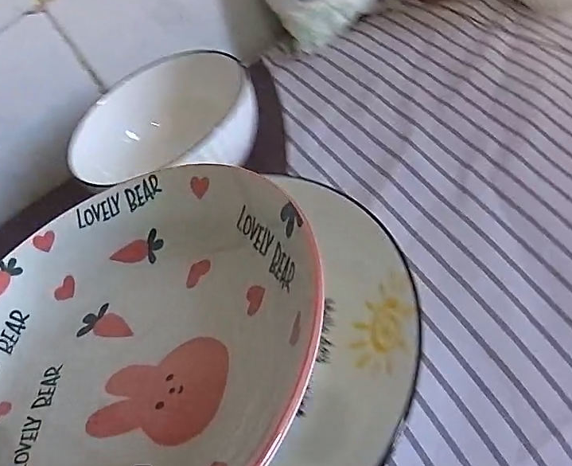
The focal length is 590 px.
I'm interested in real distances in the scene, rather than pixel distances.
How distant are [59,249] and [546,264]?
214 mm

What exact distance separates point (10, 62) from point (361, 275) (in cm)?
29.7

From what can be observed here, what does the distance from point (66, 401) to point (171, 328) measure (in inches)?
1.88

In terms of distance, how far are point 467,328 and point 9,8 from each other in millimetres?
345

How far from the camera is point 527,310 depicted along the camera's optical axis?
24.4 centimetres

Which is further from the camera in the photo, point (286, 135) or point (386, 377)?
point (286, 135)

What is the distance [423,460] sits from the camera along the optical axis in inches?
8.57

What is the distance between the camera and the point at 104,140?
14.29 inches

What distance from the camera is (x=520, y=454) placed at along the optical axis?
0.206 meters

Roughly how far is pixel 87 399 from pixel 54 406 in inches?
0.62

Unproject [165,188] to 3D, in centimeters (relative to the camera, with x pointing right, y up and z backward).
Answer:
(-4.5, 1.7, -22.2)

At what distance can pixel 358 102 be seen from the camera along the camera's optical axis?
37.0 cm

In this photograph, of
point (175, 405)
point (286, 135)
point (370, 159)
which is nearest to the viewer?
point (175, 405)

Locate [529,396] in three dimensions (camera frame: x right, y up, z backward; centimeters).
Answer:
(10.0, -6.1, -21.9)

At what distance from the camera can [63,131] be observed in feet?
1.398

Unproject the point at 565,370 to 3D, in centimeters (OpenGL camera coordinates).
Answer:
(11.7, -5.0, -22.1)

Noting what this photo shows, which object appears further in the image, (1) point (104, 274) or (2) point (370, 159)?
(2) point (370, 159)

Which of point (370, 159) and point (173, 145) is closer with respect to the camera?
point (370, 159)

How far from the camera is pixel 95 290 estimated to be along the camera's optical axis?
0.226m

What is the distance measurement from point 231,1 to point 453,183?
22.9cm

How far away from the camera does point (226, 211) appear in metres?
0.205

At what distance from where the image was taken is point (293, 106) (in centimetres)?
39.0

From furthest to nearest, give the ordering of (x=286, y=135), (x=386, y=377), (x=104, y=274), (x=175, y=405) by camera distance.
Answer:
1. (x=286, y=135)
2. (x=104, y=274)
3. (x=386, y=377)
4. (x=175, y=405)
